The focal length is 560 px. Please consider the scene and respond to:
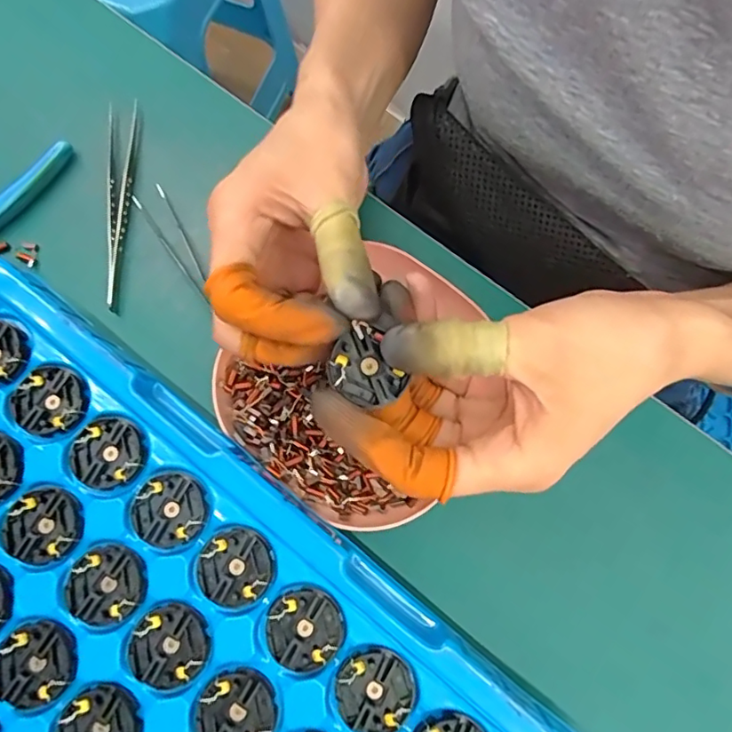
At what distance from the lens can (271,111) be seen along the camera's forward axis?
1.003 metres

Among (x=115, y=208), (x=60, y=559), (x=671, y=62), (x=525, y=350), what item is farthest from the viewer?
(x=115, y=208)

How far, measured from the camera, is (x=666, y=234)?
274 millimetres

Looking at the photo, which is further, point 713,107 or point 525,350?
point 713,107

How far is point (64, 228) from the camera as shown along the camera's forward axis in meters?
0.324

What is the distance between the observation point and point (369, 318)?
0.206m

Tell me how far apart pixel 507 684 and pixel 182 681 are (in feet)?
0.424

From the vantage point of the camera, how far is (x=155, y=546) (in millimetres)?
238

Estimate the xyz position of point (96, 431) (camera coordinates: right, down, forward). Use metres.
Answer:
(-0.120, 0.029, 0.248)

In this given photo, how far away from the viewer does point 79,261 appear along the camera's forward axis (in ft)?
1.037

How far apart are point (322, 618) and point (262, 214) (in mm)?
168

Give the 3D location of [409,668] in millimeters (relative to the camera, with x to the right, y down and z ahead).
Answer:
(18, 124, 227)

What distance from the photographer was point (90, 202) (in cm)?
33.1

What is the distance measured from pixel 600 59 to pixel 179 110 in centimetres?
36.9

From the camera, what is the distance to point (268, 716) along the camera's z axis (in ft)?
0.729

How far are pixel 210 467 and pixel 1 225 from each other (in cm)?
20.2

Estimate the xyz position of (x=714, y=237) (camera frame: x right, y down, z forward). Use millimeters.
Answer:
(163, -60, 259)

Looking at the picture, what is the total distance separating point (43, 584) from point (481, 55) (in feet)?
1.035

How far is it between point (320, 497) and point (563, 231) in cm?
21.4

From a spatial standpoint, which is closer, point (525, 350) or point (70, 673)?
point (525, 350)

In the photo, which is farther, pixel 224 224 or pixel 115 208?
pixel 115 208

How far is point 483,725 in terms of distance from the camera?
0.222 meters

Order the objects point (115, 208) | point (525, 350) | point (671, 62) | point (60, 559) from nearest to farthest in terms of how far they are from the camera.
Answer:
point (525, 350) → point (671, 62) → point (60, 559) → point (115, 208)
